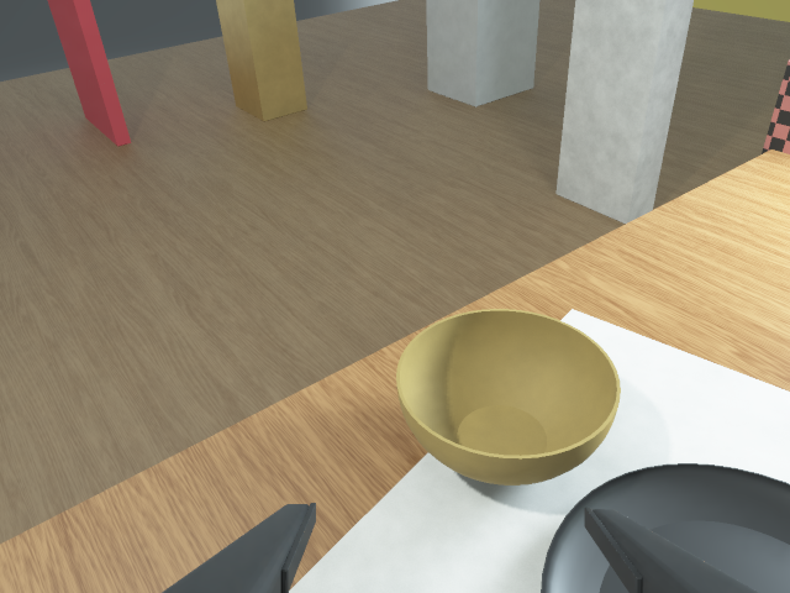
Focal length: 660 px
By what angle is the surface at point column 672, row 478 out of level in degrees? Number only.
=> 33
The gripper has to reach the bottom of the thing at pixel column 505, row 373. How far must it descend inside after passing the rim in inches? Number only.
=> 2.5
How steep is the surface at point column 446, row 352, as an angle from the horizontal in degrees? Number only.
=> 66
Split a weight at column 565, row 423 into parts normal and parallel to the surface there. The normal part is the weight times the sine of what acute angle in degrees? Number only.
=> 52
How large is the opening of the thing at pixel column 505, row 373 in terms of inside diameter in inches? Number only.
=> 6.0
